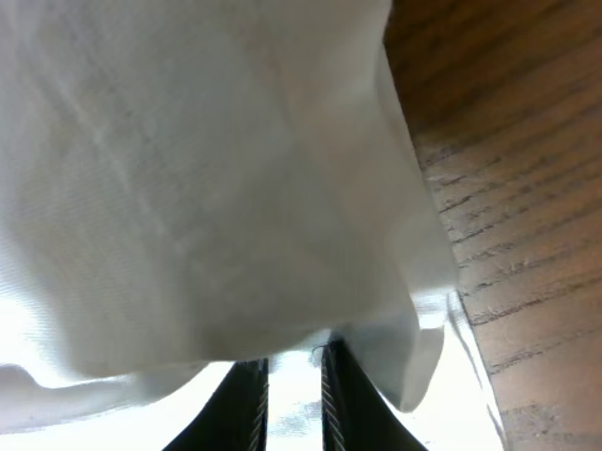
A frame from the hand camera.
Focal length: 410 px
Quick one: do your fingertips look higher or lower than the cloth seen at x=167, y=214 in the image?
lower

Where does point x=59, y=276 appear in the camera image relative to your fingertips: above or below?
above

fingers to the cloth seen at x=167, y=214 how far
4.7 cm

